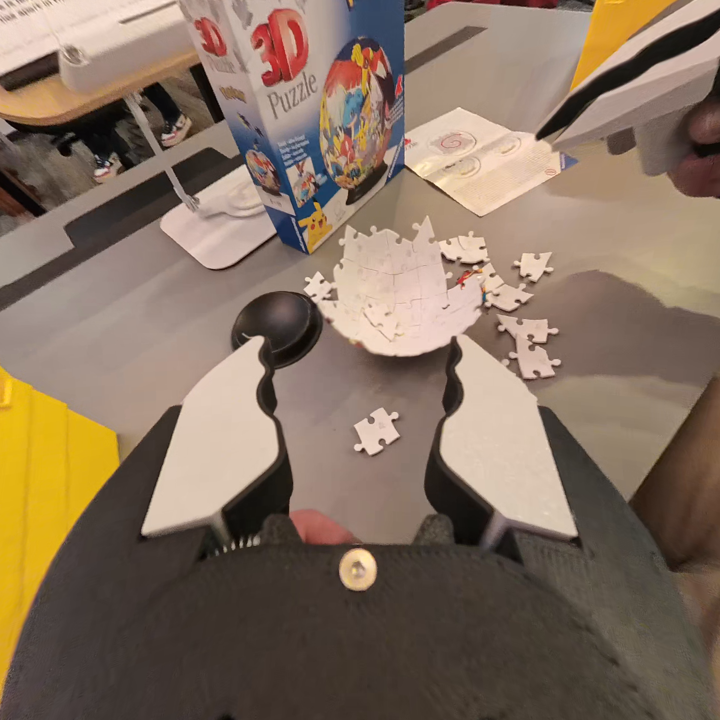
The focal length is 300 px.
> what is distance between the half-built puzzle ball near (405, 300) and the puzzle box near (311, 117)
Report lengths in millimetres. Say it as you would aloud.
One hundred seventy-four millimetres
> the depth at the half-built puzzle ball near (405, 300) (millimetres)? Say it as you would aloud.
Two hundred fifty-seven millimetres
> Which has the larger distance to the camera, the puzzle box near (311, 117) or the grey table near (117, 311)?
The grey table
